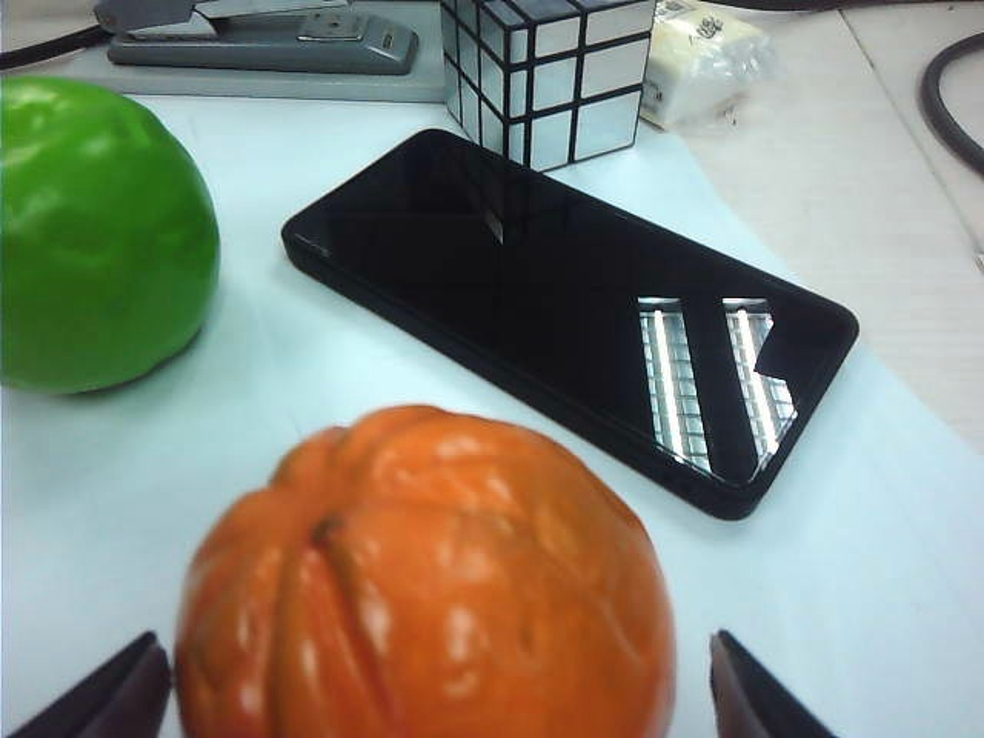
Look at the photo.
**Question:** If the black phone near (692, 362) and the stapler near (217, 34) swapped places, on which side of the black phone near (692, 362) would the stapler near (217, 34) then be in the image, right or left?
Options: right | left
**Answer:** right

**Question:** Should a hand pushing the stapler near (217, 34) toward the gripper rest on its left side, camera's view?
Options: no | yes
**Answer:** yes

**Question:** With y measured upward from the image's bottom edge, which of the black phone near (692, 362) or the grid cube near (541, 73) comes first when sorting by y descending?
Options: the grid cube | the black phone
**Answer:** the grid cube

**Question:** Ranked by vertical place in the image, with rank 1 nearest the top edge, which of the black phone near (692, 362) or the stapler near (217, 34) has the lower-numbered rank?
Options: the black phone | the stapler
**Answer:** the stapler

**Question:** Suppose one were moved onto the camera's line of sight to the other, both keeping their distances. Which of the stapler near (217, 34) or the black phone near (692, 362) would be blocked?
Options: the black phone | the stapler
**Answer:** the stapler

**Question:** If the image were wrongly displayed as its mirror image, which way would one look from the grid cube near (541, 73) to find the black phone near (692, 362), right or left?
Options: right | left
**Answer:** left

